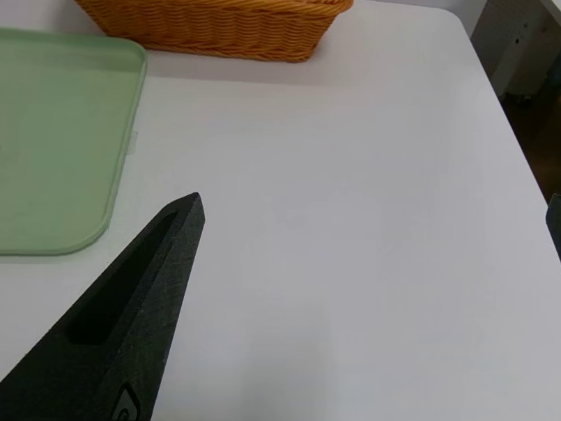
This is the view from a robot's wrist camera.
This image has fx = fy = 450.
The range offset of the spot at pixel (477,73) beyond the spot at pixel (411,281) is 0.189 m.
The range offset of the spot at pixel (464,119) beyond the spot at pixel (32,385) is 0.421 m.
The distance between the lens and the spot at pixel (119,180) is 0.397 m.
The camera is separated from the spot at pixel (212,189) by 0.400 m.
Looking through the camera, the spot at pixel (263,146) is about 0.437 m away.
The distance from the spot at pixel (411,281) to the spot at pixel (263,146) is 0.187 m.
As the crow flies, the spot at pixel (32,385) to the spot at pixel (212,189) is 0.335 m.
